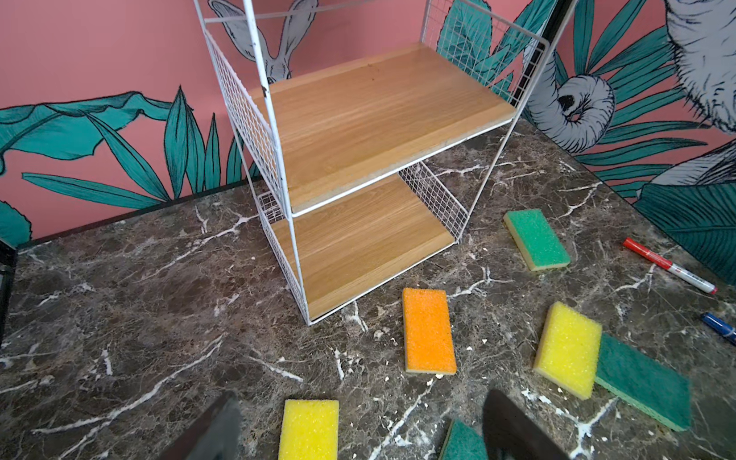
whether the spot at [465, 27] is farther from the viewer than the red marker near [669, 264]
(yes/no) Yes.
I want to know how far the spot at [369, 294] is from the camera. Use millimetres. 497 millimetres.
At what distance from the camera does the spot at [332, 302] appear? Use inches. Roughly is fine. 18 inches.
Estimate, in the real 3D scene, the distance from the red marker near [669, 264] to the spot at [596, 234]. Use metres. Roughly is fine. 0.12 metres.
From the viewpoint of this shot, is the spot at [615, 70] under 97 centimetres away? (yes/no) Yes.
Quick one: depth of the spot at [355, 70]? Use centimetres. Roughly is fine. 40 centimetres.
